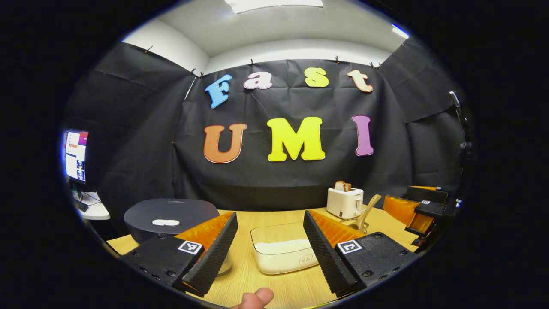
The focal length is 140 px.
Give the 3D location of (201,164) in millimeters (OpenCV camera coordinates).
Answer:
(-464, 63, 802)

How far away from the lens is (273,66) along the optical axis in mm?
848

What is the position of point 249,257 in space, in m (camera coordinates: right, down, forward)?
(-0.068, 0.331, 0.284)

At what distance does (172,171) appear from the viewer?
0.79 metres

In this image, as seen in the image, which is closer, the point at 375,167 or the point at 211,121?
the point at 375,167

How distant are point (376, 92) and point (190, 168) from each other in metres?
1.43

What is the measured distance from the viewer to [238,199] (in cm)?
75.6

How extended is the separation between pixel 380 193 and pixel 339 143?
1.519ft

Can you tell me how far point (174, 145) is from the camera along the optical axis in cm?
81.8

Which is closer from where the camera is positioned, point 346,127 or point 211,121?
point 346,127

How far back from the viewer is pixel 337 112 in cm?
72.2

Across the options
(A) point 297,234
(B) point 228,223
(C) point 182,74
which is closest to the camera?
(B) point 228,223

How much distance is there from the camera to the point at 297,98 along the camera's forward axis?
30.77 inches

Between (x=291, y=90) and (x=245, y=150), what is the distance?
1.735 feet

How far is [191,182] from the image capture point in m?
0.79

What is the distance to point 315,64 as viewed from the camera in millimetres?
784

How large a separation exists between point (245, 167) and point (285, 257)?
59.2cm

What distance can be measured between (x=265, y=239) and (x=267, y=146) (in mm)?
546

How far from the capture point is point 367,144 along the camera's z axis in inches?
26.22

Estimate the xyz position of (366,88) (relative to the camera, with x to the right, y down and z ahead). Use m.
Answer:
(0.646, -0.526, 0.671)

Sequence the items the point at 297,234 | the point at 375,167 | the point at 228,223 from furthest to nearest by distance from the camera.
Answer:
the point at 375,167
the point at 297,234
the point at 228,223

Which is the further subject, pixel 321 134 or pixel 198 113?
pixel 198 113

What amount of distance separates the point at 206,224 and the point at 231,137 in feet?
2.55
